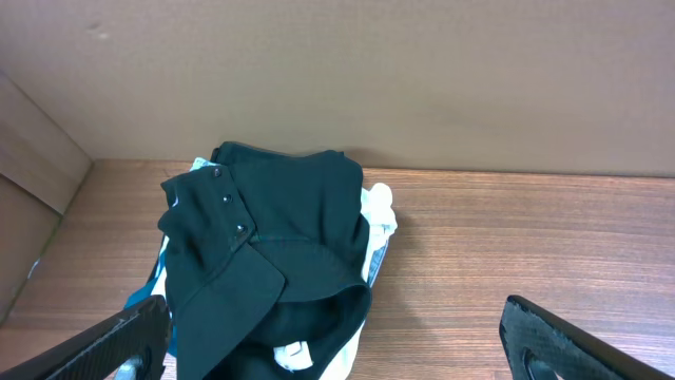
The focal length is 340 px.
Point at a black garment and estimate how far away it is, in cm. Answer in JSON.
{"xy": [264, 226], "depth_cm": 32.2}
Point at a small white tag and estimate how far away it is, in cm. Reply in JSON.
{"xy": [291, 355], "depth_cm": 29.5}
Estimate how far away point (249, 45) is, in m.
0.364
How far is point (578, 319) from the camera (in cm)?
41.8
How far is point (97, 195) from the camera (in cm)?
56.3
